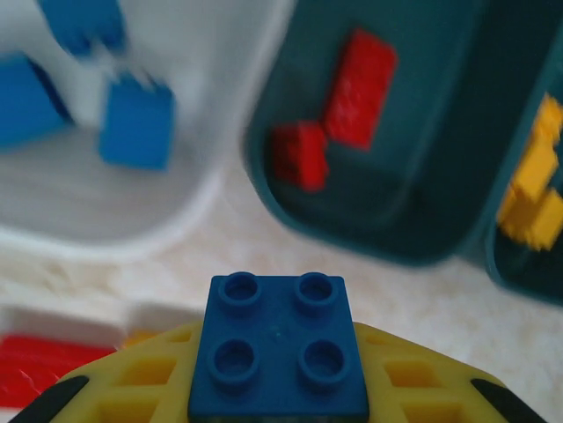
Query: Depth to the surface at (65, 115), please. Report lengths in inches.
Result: 6.7
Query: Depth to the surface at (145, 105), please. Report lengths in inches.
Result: 6.6
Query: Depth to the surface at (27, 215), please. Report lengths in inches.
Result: 6.2
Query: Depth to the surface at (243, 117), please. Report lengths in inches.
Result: 6.0
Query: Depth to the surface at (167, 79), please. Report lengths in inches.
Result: 7.7
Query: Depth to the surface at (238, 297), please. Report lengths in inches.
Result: 3.2
